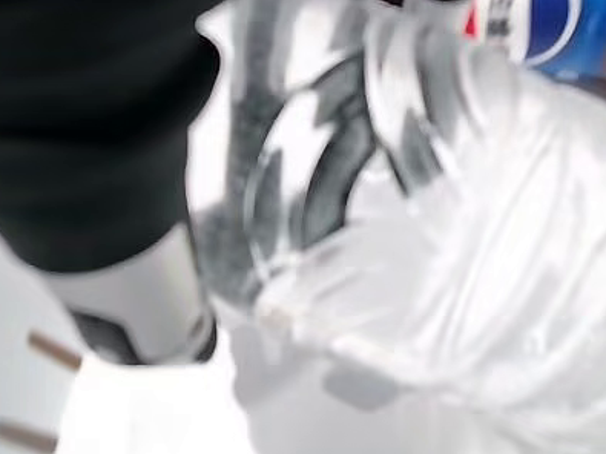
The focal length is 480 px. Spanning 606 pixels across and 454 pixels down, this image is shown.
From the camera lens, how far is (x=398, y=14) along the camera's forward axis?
0.343ft

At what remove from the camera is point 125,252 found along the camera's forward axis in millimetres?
72

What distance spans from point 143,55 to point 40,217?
2.6cm

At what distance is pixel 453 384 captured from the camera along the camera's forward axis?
0.104 m

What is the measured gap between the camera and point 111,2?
0.046 metres

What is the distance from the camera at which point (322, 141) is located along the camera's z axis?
0.095 metres

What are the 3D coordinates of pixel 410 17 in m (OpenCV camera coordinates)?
(0.023, -0.045, 0.105)

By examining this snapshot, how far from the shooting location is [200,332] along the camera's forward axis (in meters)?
0.098

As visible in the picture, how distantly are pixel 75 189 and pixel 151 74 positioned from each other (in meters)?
0.017

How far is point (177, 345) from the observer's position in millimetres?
95

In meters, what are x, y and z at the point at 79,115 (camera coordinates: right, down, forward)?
(-0.024, -0.012, 0.051)

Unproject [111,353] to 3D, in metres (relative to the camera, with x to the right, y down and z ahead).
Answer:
(-0.037, 0.024, 0.092)

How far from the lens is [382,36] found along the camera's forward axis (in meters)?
0.101

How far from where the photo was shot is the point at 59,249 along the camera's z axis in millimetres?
67
